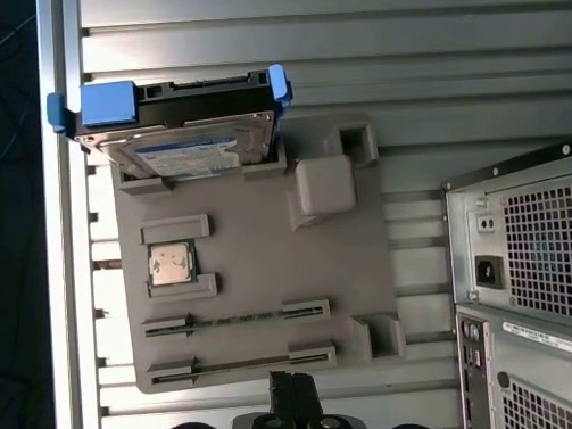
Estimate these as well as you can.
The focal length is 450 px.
Q1. What is the depth value of the computer case at column 536, row 285? Roughly is fine.
A1. I'd estimate 12 in.

Q2. Distance between the grey tray at column 354, row 272 and the spot at pixel column 129, row 85 please
Roughly is fine.
A2. 9 in or so.

Q3. What's the range from the camera to the grey tray at column 354, row 272? Roughly is fine.
A3. About 15 in.

Q4. How far off is the disk at column 184, row 130 from whoever took this picture? Roughly is fine.
A4. The disk at column 184, row 130 sits about 9 in away.

Q5. Which one is more in the foreground, the raised block at column 325, row 183 or the small square processor chip at column 173, row 264?
A5. It looks like the raised block is nearer.

Q6. At what distance from the camera does the spot at pixel column 197, row 380 appear? Roughly is fine.
A6. Roughly 14 in.

Q7. Depth estimate for the spot at pixel column 113, row 275, please. Roughly is fine.
A7. It's roughly 14 in from the lens.

